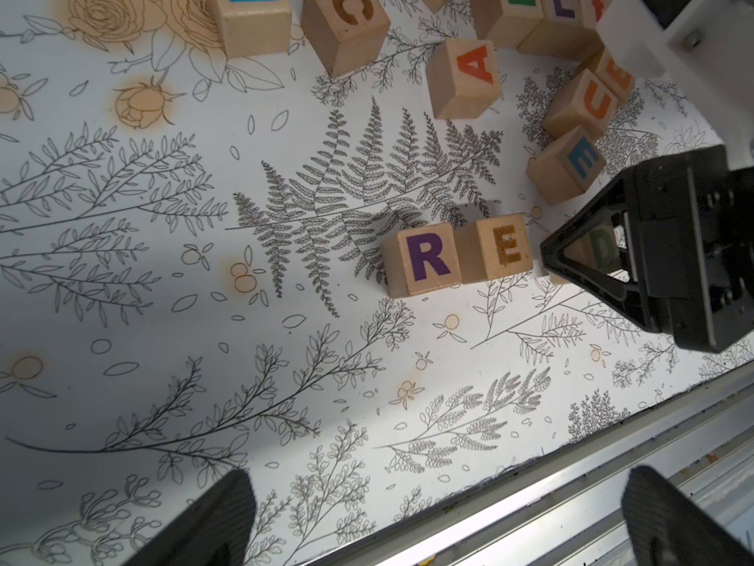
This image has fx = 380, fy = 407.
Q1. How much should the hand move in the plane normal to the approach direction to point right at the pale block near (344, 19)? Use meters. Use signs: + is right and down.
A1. [-0.042, -0.104]

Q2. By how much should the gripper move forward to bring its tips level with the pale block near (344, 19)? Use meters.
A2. 0.144

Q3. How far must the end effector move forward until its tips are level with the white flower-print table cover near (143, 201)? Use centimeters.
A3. 9.6

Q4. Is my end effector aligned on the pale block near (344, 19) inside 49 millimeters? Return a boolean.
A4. false

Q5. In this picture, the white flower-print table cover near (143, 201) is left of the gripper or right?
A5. left

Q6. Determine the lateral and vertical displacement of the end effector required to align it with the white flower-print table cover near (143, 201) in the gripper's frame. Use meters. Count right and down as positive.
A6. [-0.125, -0.037]

